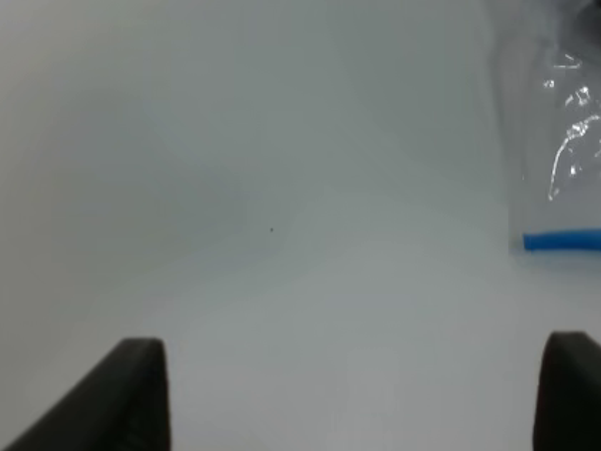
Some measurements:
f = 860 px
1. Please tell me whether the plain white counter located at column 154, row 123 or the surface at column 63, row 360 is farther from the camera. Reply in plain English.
That would be the plain white counter located at column 154, row 123.
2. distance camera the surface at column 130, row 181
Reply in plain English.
Around 40.7 cm.
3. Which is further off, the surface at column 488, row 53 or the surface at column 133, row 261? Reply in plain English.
The surface at column 488, row 53, I'd say.
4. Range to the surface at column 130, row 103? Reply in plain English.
43.5 cm.
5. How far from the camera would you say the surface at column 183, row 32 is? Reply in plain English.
Estimated at 46.5 cm.
